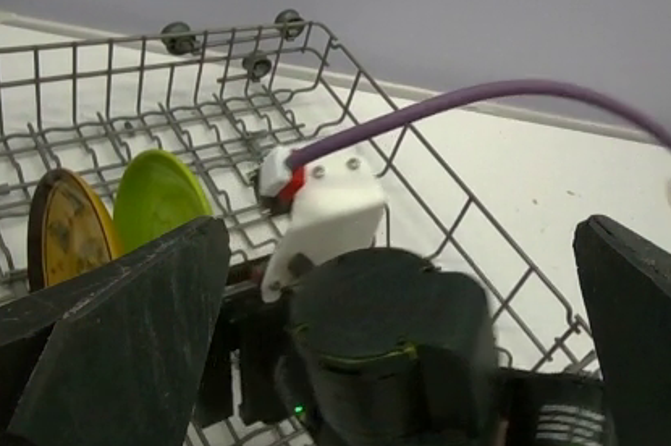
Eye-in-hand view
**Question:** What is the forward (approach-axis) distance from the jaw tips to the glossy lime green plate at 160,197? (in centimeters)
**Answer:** 17.4 centimeters

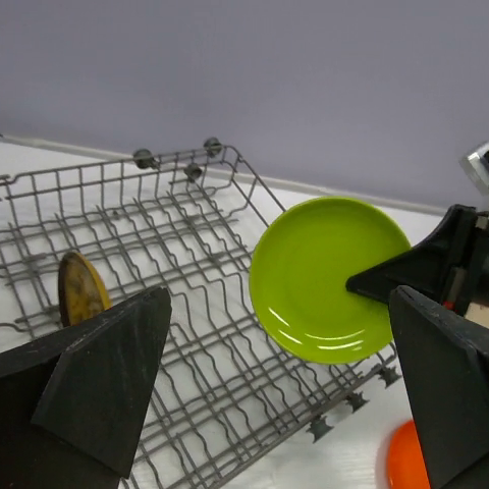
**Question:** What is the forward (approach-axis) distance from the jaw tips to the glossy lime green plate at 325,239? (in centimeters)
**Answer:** 15.3 centimeters

